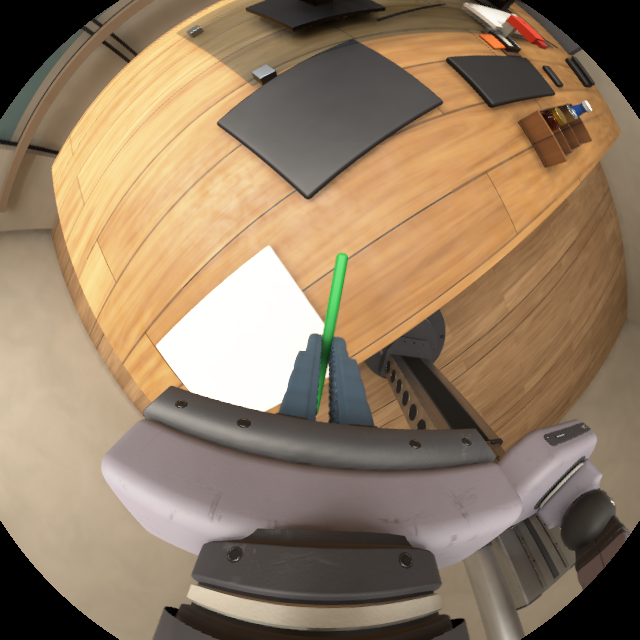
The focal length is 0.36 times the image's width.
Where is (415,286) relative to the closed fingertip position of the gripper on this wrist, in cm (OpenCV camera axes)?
(15.4, -8.1, 14.7)

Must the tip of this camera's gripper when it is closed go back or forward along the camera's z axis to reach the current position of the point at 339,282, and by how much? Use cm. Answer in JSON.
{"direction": "back", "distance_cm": 2.4}

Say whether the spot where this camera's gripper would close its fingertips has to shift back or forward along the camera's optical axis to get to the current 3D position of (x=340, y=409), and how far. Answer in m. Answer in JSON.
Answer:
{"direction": "back", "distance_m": 0.106}

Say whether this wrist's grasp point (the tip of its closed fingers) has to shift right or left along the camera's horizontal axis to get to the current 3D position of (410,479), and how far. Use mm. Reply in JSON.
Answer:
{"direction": "right", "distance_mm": 21}

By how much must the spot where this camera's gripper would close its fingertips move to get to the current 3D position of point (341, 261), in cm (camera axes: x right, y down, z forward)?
(1.2, -7.2, -2.8)

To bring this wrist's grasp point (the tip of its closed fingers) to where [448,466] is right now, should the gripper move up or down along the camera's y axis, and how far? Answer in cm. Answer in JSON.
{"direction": "down", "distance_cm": 2.4}

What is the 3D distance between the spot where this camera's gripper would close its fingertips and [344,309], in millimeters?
169

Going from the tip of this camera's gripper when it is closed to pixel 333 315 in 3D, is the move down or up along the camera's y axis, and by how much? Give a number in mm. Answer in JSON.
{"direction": "up", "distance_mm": 29}

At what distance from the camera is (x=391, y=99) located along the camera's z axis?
0.253 meters

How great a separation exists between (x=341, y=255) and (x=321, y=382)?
0.377 feet

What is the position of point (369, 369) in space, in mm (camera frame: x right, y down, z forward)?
(270, 270, 1201)

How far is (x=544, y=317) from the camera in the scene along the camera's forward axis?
1.092 meters

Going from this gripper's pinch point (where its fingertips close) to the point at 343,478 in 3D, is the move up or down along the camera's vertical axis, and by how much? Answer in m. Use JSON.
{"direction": "down", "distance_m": 0.017}

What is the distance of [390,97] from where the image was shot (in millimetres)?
251

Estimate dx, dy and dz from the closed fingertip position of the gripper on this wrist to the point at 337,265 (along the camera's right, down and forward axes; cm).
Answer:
(0.9, -6.9, -2.7)

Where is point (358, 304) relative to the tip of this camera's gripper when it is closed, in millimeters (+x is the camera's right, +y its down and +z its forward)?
(57, -50, 157)

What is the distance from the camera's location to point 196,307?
363 mm

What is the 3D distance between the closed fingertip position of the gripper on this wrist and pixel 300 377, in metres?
0.086
